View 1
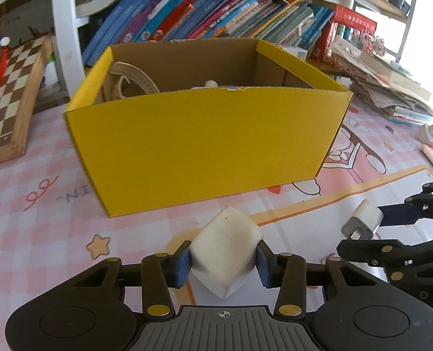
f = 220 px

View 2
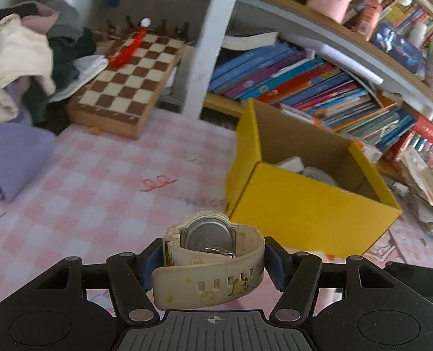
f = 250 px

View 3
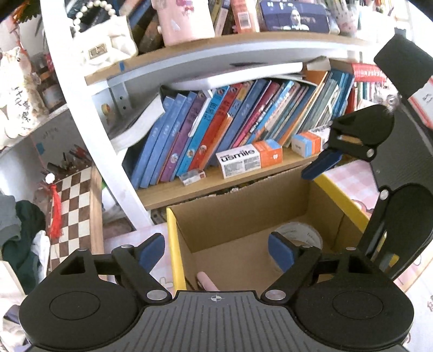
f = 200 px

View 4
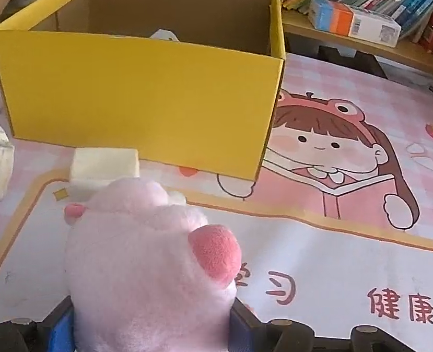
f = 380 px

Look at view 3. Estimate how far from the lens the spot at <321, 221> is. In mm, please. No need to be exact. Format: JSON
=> {"estimate_mm": 306}
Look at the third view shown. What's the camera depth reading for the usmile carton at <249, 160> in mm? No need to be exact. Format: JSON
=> {"estimate_mm": 432}
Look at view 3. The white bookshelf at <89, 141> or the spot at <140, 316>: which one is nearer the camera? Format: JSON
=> {"estimate": "spot at <140, 316>"}
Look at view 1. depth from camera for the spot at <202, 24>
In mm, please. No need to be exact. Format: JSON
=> {"estimate_mm": 427}
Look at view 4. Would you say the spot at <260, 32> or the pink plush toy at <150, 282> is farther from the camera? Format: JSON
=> {"estimate": "spot at <260, 32>"}
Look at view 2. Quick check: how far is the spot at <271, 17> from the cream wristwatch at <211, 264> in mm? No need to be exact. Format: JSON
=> {"estimate_mm": 767}
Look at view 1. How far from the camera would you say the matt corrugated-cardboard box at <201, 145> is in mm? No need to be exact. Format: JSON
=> {"estimate_mm": 171}
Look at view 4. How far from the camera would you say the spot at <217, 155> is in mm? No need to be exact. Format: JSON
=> {"estimate_mm": 330}
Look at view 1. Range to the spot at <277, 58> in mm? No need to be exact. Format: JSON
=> {"estimate_mm": 276}
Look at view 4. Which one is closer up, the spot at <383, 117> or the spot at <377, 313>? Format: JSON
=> {"estimate": "spot at <377, 313>"}
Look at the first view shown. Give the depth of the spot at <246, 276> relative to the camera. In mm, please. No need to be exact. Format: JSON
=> {"estimate_mm": 130}
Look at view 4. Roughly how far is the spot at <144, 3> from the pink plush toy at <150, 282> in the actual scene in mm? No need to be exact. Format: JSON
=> {"estimate_mm": 423}
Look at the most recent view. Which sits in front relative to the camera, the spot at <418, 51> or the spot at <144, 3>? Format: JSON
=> {"estimate": "spot at <144, 3>"}
